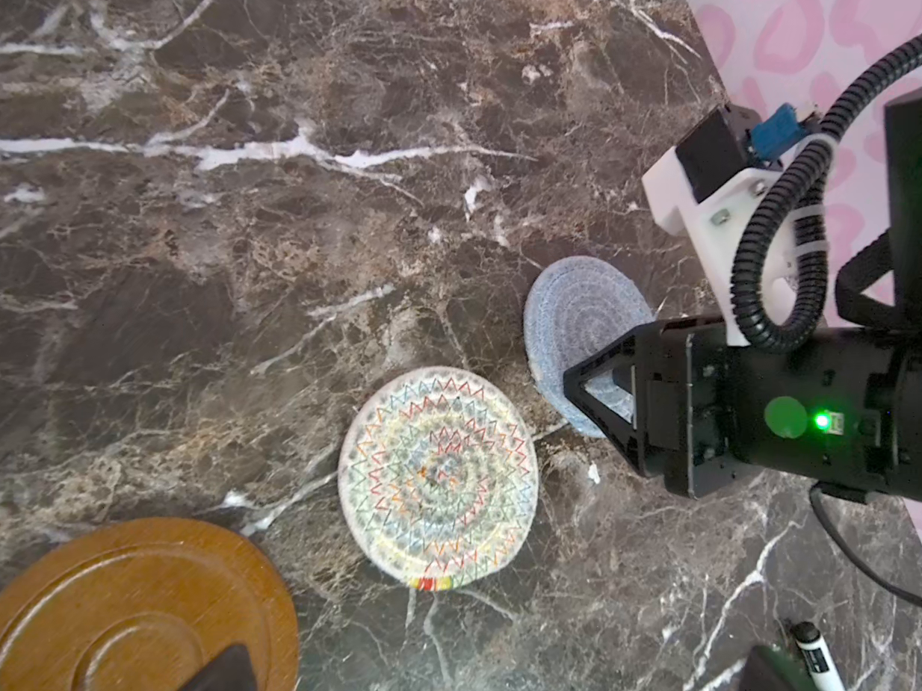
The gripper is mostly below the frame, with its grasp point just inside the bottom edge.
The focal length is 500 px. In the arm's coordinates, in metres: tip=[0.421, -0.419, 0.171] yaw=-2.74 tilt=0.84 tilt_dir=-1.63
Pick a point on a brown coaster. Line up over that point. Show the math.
Brown coaster: at (120, 613)
Going straight down, the gripper lands at: (335, 595)
Error right in the image ≈ -0.079 m
Error up in the image ≈ -0.001 m
Image right, in the arm's axes = (cos(yaw), sin(yaw)) = (cos(-2.74), sin(-2.74)) = (-0.920, -0.391)
Image up, in the arm's axes = (-sin(yaw), cos(yaw)) = (0.391, -0.920)
Move = error right × image right + error up × image up = -0.079 × (-0.920, -0.391) + (-0.001) × (0.391, -0.920) = (0.072, 0.032) m
Goal = tip + move = (0.421, -0.419) + (0.072, 0.032) = (0.493, -0.387) m
Length of the move = √(0.072² + 0.032²) = 0.079 m
Lined up to begin with (within 0.02 m)? 0.079 ≥ 0.02, so no
